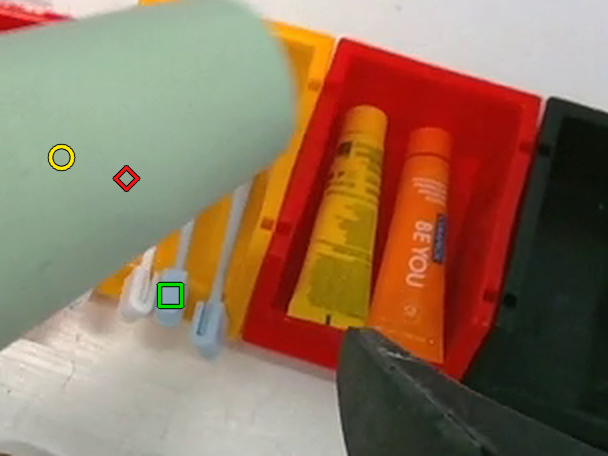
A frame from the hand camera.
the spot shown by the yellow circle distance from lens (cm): 18.7
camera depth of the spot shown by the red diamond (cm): 20.2
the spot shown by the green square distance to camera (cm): 42.4
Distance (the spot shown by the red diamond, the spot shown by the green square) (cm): 22.9
